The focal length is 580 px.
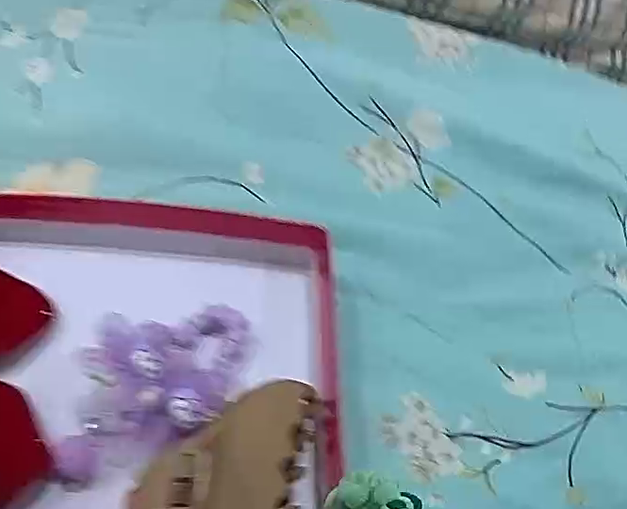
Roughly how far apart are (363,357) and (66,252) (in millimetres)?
153

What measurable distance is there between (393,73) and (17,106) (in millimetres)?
243

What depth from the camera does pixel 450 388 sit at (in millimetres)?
274

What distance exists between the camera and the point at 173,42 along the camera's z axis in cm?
34.8

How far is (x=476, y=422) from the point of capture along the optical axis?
264 mm

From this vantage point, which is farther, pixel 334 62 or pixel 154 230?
pixel 334 62

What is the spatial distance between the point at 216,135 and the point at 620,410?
0.891 feet

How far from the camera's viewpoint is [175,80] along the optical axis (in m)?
0.337

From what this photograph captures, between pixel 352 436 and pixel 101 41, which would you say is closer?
pixel 352 436

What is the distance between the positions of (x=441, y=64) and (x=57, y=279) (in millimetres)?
308

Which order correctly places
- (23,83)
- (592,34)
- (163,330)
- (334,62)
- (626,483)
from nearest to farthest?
(163,330), (626,483), (23,83), (334,62), (592,34)

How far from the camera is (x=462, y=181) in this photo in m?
0.364

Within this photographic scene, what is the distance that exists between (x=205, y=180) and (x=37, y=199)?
91 mm

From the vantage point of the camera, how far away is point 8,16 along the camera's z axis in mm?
334

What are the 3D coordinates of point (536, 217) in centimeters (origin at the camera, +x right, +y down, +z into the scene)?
(14.2, -2.8, 36.1)

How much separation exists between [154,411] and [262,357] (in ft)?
0.213

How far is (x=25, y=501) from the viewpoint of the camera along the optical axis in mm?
185

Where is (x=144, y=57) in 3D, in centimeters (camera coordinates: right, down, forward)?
(-10.5, -12.5, 33.9)

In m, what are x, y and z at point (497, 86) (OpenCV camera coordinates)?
(0.136, -0.136, 0.428)

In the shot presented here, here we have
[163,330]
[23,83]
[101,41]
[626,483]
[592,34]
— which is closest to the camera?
[163,330]

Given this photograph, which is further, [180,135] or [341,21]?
[341,21]

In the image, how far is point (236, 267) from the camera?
0.284m

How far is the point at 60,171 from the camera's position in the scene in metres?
0.292
